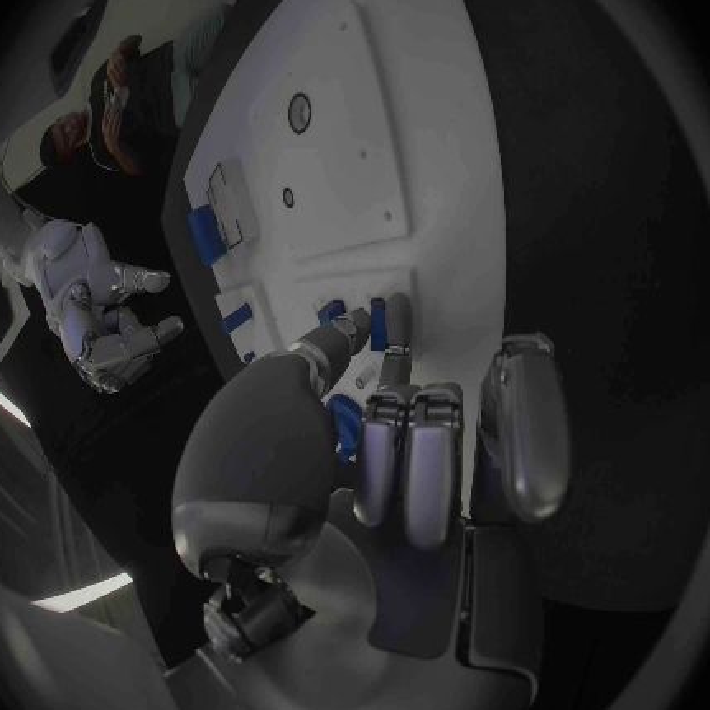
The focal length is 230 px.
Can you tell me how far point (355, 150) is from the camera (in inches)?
4.18

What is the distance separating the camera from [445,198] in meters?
0.100

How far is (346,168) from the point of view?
0.375 ft

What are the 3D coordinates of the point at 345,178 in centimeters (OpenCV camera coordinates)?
(-0.5, -8.5, 11.8)

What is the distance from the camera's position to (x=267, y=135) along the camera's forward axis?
0.132 m

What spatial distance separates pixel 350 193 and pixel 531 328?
0.124 metres

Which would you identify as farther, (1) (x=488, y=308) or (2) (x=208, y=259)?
(2) (x=208, y=259)

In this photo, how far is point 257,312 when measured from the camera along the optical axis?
0.817ft

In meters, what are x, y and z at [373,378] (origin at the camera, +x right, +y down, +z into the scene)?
(0.016, 0.016, 0.196)

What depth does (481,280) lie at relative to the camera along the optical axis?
0.108 meters

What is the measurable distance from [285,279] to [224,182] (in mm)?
100

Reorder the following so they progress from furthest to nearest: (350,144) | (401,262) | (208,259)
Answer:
(208,259) > (401,262) > (350,144)

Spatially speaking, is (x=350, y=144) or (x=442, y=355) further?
(x=442, y=355)

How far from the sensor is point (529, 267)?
93 millimetres

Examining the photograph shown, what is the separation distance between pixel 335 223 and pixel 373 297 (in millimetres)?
47

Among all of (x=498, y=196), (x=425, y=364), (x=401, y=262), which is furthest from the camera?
(x=425, y=364)

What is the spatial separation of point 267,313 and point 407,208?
19.3 cm

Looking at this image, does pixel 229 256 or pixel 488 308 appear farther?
pixel 229 256

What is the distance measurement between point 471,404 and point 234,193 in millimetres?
251

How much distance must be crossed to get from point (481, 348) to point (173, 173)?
52.3cm

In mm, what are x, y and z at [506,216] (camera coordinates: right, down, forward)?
(77, -57, 90)

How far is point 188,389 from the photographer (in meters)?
1.039

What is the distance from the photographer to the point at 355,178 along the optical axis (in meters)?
0.115
